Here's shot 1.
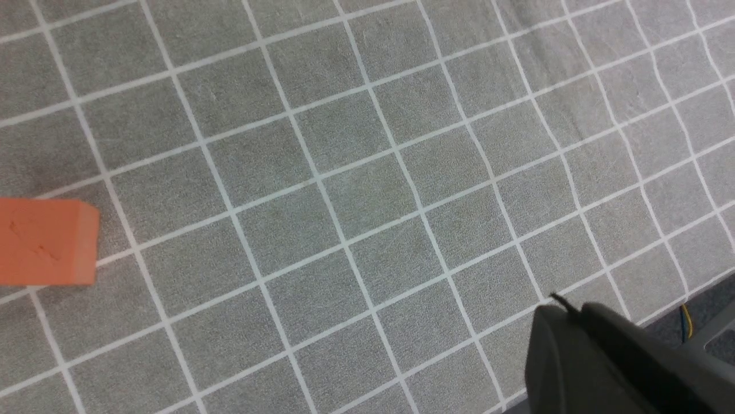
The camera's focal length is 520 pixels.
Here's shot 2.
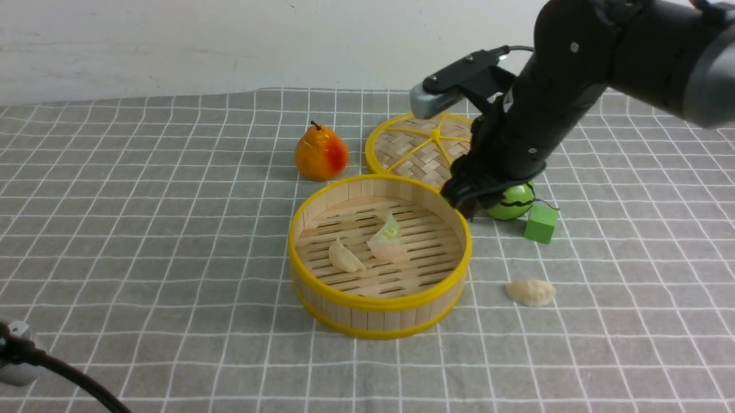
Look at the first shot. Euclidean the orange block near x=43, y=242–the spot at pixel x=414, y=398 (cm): 19.3
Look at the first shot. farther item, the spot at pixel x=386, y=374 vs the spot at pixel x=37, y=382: spot at pixel x=386, y=374
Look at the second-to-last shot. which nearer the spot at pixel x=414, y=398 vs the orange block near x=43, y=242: orange block near x=43, y=242
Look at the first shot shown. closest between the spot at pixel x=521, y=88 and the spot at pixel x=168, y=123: spot at pixel x=168, y=123
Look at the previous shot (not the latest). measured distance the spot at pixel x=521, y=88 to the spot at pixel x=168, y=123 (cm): 21.0
